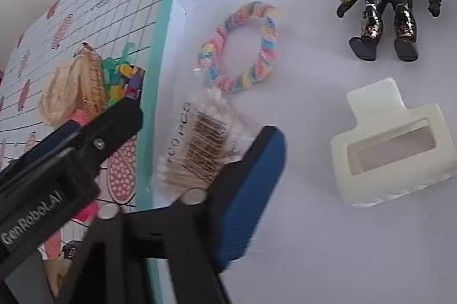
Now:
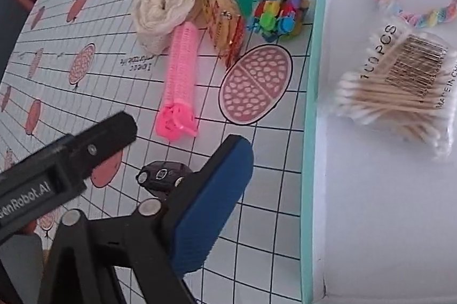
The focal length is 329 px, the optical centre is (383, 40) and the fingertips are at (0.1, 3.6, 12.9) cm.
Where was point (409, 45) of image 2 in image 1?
[199, 124]
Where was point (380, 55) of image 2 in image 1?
[181, 136]
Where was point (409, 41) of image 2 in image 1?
[198, 119]
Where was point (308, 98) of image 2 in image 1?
[139, 183]
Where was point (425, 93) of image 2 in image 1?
[210, 178]
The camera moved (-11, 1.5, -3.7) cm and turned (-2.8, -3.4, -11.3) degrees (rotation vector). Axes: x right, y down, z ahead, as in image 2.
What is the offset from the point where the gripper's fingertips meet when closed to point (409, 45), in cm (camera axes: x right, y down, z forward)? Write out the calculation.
Match in image 1: (199, 124)
Lens distortion: too large to triangulate
Estimated depth ≈ 19.4 cm
Right of the camera = (x - centre x) * depth / focal length = (409 - 383) * 19.4 / 329 = 1.5 cm
Down from the camera = (y - centre y) * depth / focal length = (45 - 40) * 19.4 / 329 = 0.3 cm
From the fingertips = (right, down, depth) - fingertips = (1.5, 0.3, 19.4) - (0.1, 3.6, 12.9) = (1.4, -3.3, 6.5) cm
Between the fingers? no
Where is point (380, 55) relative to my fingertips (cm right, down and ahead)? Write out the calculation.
Match in image 1: (181, 136)
Lens distortion: too large to triangulate
Estimated depth ≈ 19.7 cm
Right of the camera = (x - centre x) * depth / focal length = (380 - 383) * 19.7 / 329 = -0.2 cm
Down from the camera = (y - centre y) * depth / focal length = (55 - 40) * 19.7 / 329 = 0.9 cm
From the fingertips = (right, down, depth) - fingertips = (-0.2, 0.9, 19.7) - (0.1, 3.6, 12.9) = (-0.3, -2.7, 6.8) cm
Between the fingers? no
